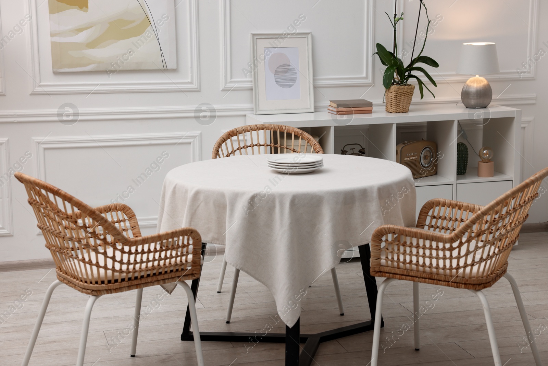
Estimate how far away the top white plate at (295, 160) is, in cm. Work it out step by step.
Edge pixels: (267, 160), (322, 159)
Real size ≈ 21.2 cm
Size in pixels = √((322 − 267)² + (160 − 159)²) = 55 px
Focal length ≈ 520 px
Distance = focal length × real size ÷ size in pixels = 520 × 21.2 ÷ 55 = 200.4 cm
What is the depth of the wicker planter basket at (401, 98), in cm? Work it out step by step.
Edge pixels: (385, 95), (413, 95)
Real size ≈ 18.0 cm
Size in pixels = 413 − 385 = 28 px
Distance = focal length × real size ÷ size in pixels = 520 × 18.0 ÷ 28 = 334.3 cm
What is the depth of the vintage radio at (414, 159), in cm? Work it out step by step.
Edge pixels: (396, 159), (437, 159)
Real size ≈ 26.9 cm
Size in pixels = 437 − 396 = 41 px
Distance = focal length × real size ÷ size in pixels = 520 × 26.9 ÷ 41 = 341.2 cm
